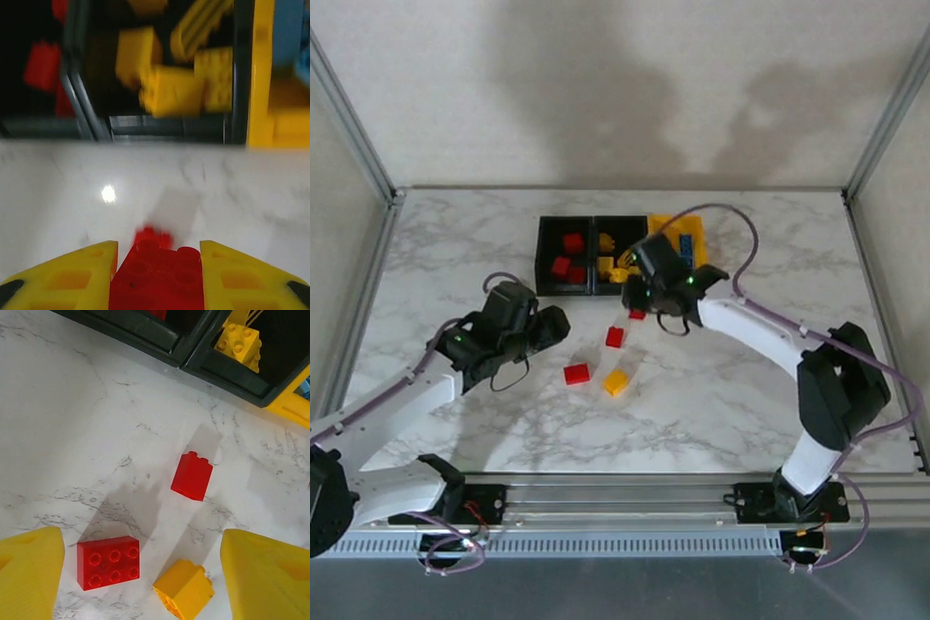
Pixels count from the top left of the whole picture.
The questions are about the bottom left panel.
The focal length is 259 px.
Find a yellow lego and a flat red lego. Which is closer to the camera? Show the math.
Yellow lego: pixel (184, 588), depth ≈ 21.9 cm
Flat red lego: pixel (108, 561), depth ≈ 19.9 cm
Compare the depths: 19.9 < 21.9
Closer to the camera: flat red lego
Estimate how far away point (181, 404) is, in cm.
26.7
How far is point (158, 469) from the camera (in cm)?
24.9
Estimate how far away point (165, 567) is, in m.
0.249
